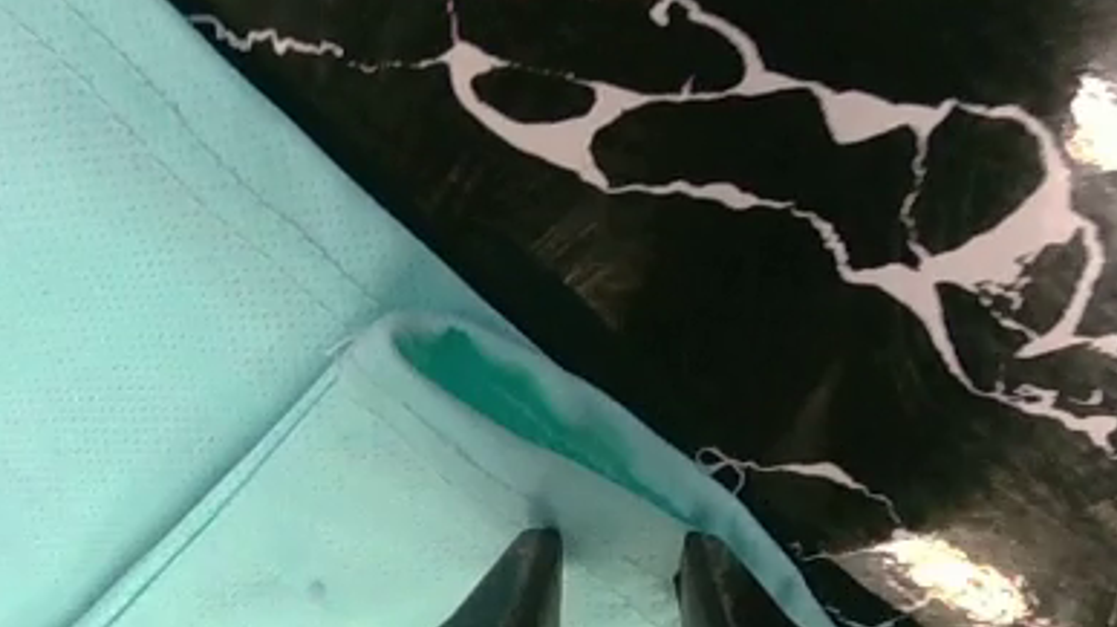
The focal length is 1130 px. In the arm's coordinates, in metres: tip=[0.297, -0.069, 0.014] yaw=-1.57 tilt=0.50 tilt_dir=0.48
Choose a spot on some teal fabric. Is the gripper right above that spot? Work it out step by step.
Teal fabric: pixel (111, 437)
Going straight down, the gripper lands at: (627, 542)
Offset right in the image ~ -0.079 m
Offset up in the image ~ 0.008 m
Image right, in the arm's axes = (cos(yaw), sin(yaw)) = (cos(-1.57), sin(-1.57)) = (0.001, -1.000)
Image up, in the arm's axes = (-sin(yaw), cos(yaw)) = (1.000, 0.001)
Move = offset right * image right + offset up * image up = -0.079 * (0.001, -1.000) + 0.008 * (1.000, 0.001) = (0.008, 0.079) m
New position = tip + move = (0.297, -0.069) + (0.008, 0.079) = (0.305, 0.010) m
Distance to move = sqrt(0.008**2 + 0.079**2) = 0.079 m
Lined up (within 0.02 m)? 0.079 >= 0.02, so no
